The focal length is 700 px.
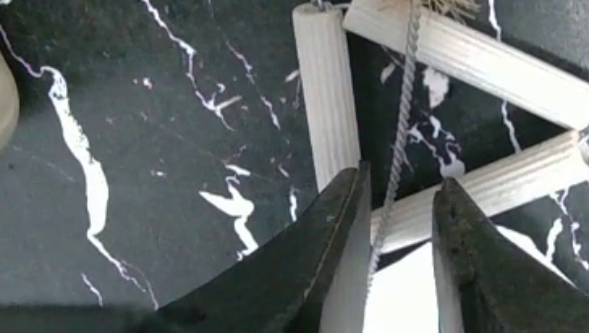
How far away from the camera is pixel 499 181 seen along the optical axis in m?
0.147

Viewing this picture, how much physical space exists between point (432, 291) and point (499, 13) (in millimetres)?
73

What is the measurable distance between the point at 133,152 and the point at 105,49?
0.028 m

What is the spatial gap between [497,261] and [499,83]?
0.055 metres

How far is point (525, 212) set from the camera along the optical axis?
0.160 m

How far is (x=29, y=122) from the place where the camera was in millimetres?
185

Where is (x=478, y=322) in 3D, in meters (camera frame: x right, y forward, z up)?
(0.020, 0.076, -0.017)

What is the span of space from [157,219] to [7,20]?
6.0 cm

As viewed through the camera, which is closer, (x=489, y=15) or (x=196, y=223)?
(x=489, y=15)

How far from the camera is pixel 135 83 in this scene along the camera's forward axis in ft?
0.561

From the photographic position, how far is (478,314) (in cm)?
7.8

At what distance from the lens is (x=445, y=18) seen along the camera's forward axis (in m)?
0.138

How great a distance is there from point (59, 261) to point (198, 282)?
0.132 feet

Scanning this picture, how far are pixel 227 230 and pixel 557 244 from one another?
83 millimetres

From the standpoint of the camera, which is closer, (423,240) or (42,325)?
(42,325)

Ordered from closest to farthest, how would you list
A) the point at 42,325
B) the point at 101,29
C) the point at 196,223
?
the point at 42,325 < the point at 101,29 < the point at 196,223

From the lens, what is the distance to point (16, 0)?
16.7cm

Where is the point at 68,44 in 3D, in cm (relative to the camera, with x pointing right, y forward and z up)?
(-5.1, 17.0, 2.9)

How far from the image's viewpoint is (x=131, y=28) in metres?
0.163

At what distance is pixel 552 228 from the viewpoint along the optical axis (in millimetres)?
161

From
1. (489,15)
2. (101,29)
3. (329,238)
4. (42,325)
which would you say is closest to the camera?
(42,325)

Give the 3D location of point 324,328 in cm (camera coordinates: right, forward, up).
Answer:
(0.4, 8.6, -1.9)

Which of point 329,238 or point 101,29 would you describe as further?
point 101,29
